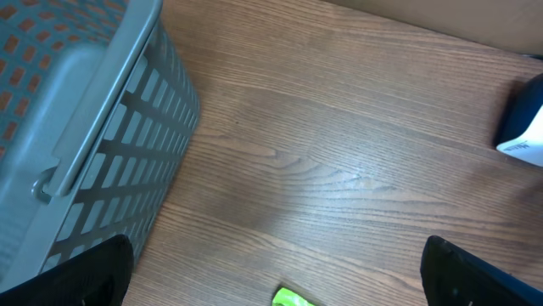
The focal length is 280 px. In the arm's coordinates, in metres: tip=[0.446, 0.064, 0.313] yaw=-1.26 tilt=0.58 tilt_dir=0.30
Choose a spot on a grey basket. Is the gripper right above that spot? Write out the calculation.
Grey basket: pixel (100, 105)
Going straight down, the gripper lands at: (271, 202)
Gap right in the picture ≈ -0.094 m
Gap up in the picture ≈ 0.066 m
Picture right, in the arm's axes = (cos(yaw), sin(yaw)) = (cos(-1.26), sin(-1.26)) = (0.306, -0.952)
Picture up, in the arm's axes = (-sin(yaw), cos(yaw)) = (0.952, 0.306)
Move = gap right × picture right + gap up × picture up = -0.094 × (0.306, -0.952) + 0.066 × (0.952, 0.306) = (0.034, 0.110) m
Goal = tip + move = (0.446, 0.064) + (0.034, 0.110) = (0.480, 0.174) m
Length of the move = √(0.034² + 0.110²) = 0.115 m
Lined up (within 0.02 m)? 0.115 ≥ 0.02, so no
